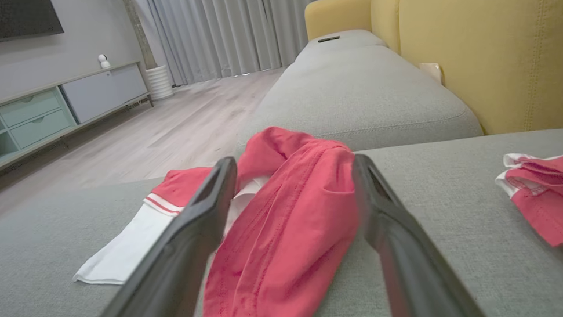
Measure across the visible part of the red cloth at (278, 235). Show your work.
Real size ≈ 9.0 cm
Edges: (234, 224), (344, 253)
Size in the image = √((344 - 234)² + (253 - 224)²) = 114 px
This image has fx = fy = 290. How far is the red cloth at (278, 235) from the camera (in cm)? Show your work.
Depth = focal length × real size / size in the image = 290 × 9.0 / 114 = 22.9 cm
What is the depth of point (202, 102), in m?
2.747
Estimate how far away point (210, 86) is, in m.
3.467
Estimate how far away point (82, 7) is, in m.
2.713
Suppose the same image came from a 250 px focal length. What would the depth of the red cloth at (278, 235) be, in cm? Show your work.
Depth = focal length × real size / size in the image = 250 × 9.0 / 114 = 19.7 cm
